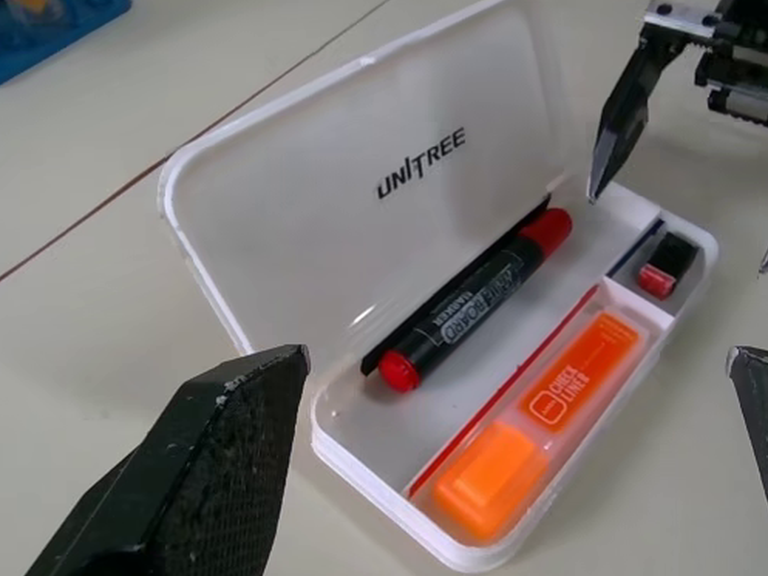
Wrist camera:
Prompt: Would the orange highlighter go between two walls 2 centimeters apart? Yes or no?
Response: No

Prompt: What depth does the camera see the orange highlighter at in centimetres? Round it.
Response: The camera is 20 centimeters from the orange highlighter.

